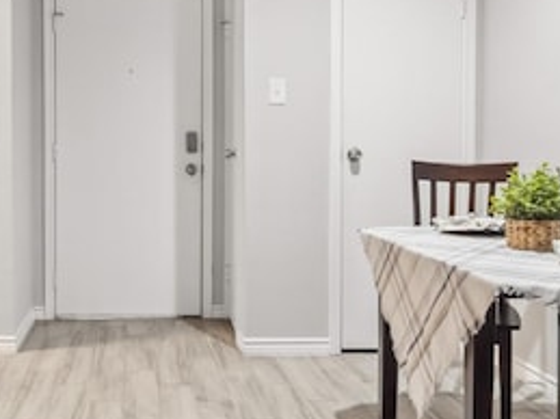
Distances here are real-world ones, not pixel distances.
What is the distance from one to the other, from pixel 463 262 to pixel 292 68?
1.78 metres

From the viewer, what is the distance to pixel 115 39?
13.2ft

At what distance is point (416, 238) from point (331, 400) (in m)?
0.97

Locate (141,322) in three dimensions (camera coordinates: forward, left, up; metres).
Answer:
(4.12, 0.82, -0.66)

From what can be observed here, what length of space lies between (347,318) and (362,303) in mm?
107

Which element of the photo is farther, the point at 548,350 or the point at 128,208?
the point at 128,208

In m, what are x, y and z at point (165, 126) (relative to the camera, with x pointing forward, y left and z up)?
(4.13, 0.68, 0.50)

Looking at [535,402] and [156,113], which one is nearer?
[535,402]

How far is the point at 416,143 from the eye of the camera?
370cm

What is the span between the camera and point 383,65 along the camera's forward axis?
363cm

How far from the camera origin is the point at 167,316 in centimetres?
425

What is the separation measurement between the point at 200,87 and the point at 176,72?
0.56ft

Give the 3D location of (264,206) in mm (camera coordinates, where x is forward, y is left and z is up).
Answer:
(3541, 87, 20)

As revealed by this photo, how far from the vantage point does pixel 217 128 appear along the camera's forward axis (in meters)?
4.22

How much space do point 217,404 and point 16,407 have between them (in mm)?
810

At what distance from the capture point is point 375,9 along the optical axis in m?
3.59

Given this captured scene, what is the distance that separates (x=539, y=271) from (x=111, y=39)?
113 inches

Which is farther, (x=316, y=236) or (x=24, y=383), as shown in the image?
(x=316, y=236)

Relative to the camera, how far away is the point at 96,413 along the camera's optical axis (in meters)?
2.74

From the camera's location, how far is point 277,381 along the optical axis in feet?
10.7

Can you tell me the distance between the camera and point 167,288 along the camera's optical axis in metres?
4.24
